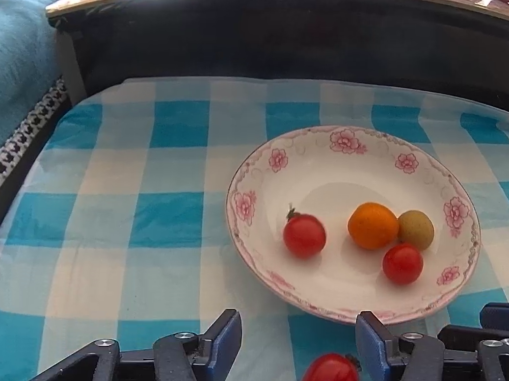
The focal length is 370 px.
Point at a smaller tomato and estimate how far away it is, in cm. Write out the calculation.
Pixel: (404, 262)
Edges: (385, 274), (421, 254)
Size in the image = sqrt((421 - 385)**2 + (274 - 254)**2) = 41 px
Actual size ~ 2.7 cm
Depth = focal length * actual size / size in the image = 370 * 2.7 / 41 = 24.4 cm
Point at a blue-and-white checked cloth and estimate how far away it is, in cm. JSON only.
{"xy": [112, 242], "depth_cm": 24.6}
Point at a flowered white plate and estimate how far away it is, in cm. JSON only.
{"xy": [322, 171], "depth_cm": 30.0}
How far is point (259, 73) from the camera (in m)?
0.332
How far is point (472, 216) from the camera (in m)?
0.252
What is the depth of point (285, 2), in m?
0.266
